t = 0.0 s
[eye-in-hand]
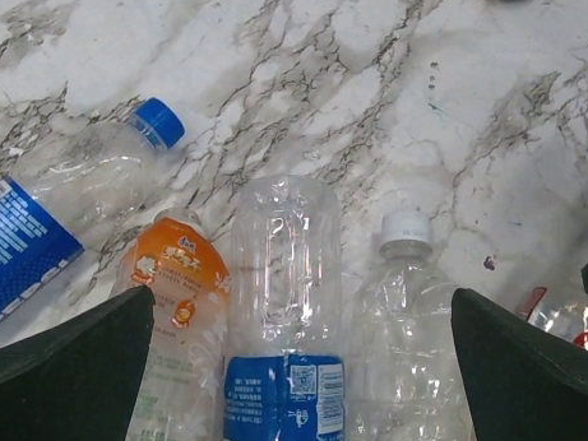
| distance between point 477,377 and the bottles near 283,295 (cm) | 20 |
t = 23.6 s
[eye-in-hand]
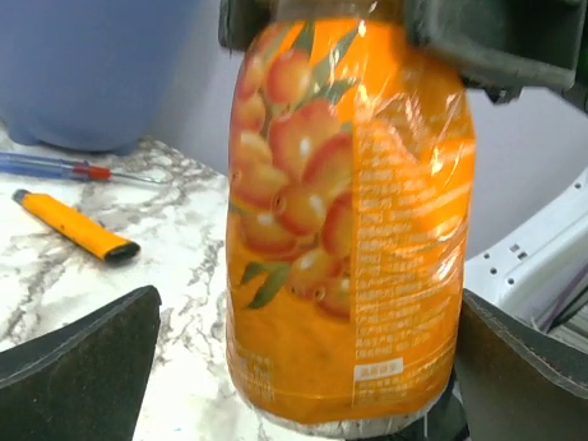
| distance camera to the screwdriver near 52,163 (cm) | 59 |
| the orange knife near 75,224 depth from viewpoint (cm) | 52 |
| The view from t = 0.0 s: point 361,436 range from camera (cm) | 29 |
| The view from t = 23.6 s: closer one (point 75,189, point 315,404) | point 315,404 |
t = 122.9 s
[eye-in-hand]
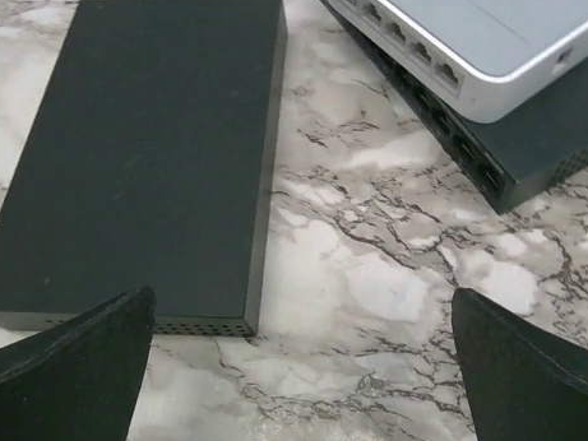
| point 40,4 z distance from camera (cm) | 29 |
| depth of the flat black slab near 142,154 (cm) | 20 |
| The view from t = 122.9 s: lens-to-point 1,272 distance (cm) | 18 |
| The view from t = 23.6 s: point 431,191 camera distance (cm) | 10 |
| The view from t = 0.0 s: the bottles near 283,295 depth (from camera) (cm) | 32 |
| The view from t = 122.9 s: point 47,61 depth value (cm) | 27 |
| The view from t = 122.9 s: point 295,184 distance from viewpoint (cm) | 21 |
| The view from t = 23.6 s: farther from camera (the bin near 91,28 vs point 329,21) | bin near 91,28 |
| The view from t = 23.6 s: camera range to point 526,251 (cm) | 45 |
